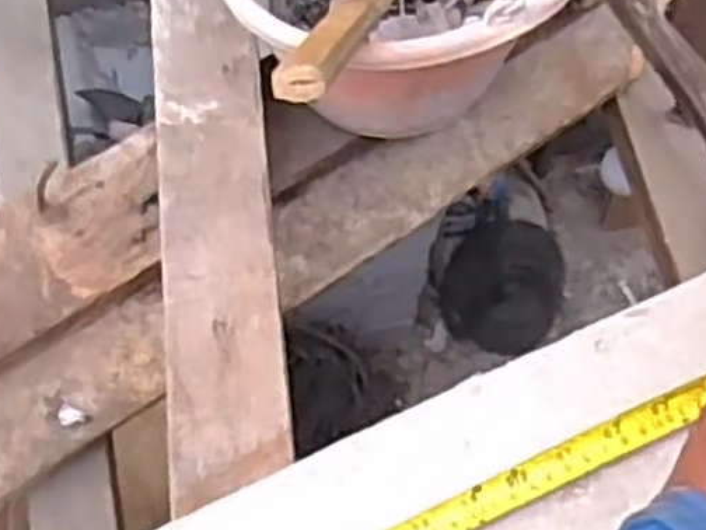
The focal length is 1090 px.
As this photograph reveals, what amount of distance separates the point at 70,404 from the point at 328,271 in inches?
7.93

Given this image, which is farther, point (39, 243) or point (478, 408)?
point (39, 243)

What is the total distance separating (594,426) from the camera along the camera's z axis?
20.62 inches

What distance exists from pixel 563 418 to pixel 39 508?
0.41m

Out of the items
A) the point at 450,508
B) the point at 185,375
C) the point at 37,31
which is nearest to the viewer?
the point at 450,508

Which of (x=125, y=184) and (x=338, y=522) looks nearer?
(x=338, y=522)

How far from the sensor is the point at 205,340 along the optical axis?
639mm

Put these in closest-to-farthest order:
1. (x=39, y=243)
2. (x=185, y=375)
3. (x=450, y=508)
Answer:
(x=450, y=508)
(x=185, y=375)
(x=39, y=243)

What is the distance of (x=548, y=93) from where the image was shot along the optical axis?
85.4 centimetres

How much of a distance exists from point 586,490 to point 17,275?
417 millimetres

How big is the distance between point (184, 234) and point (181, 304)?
0.04m

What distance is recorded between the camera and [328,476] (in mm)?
537

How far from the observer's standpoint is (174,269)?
0.66 metres

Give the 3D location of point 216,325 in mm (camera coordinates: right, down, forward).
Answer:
(-80, 36, 641)

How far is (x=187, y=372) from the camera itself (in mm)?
632

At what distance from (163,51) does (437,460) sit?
0.34m

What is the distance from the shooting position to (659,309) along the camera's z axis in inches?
21.54

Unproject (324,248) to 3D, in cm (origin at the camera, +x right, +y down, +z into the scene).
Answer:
(-2.1, -1.2, 79.6)

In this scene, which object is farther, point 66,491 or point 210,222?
point 66,491

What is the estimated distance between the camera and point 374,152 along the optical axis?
83.6 centimetres

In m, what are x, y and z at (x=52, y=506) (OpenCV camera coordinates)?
(-0.209, 0.168, 0.762)

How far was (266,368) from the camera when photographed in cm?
62.5

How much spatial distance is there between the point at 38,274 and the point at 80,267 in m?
0.03
